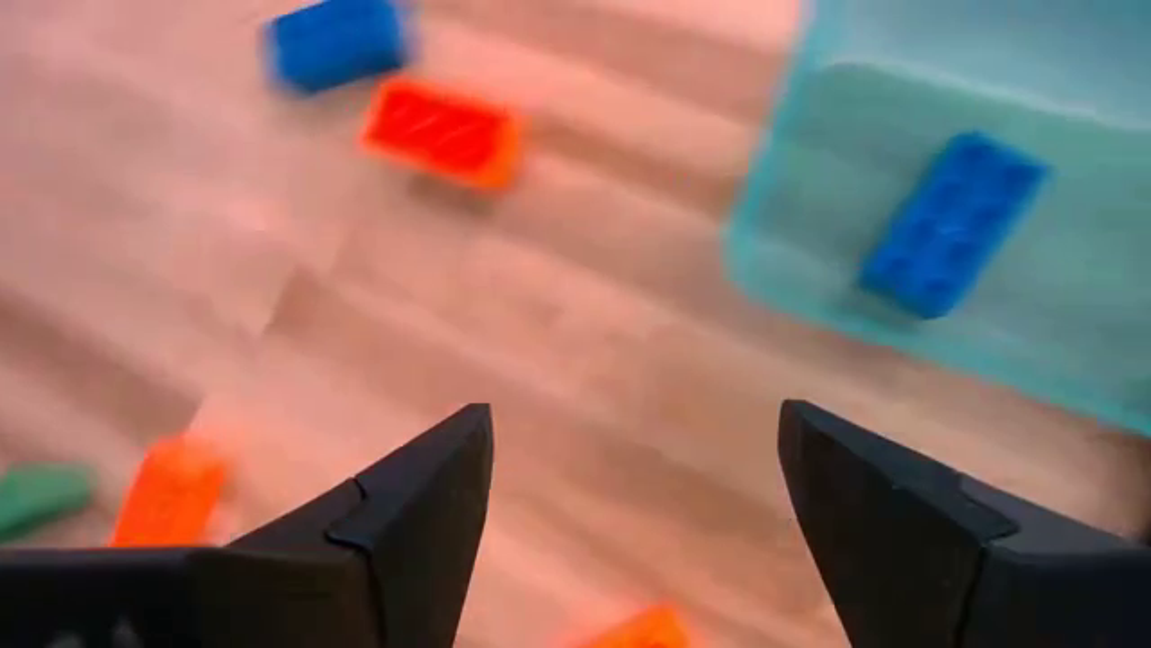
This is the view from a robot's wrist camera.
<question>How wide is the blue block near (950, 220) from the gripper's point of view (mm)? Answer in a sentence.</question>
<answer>Measured across, the blue block near (950, 220) comes to 36 mm.</answer>
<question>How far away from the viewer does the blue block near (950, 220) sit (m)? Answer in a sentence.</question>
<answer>The estimated depth of the blue block near (950, 220) from the camera is 0.22 m.</answer>
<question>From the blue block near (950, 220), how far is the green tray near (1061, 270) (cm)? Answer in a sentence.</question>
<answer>Going straight from the blue block near (950, 220) to the green tray near (1061, 270) covers 6 cm.</answer>
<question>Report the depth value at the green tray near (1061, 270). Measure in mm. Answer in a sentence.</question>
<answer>Looking through the camera, the green tray near (1061, 270) is about 229 mm away.</answer>
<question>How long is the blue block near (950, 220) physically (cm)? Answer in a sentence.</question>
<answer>Tip to tip, the blue block near (950, 220) measures about 7 cm.</answer>
